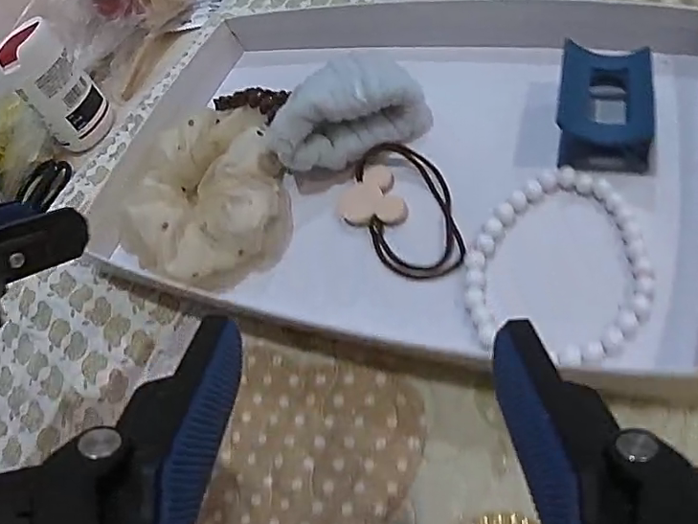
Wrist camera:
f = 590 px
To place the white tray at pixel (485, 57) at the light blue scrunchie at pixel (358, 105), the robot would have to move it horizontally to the left in the image.
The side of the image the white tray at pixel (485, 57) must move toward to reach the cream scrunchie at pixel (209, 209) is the left.
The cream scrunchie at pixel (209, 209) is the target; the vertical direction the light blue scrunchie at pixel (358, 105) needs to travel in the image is down.
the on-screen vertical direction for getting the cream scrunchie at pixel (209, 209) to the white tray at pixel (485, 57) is up
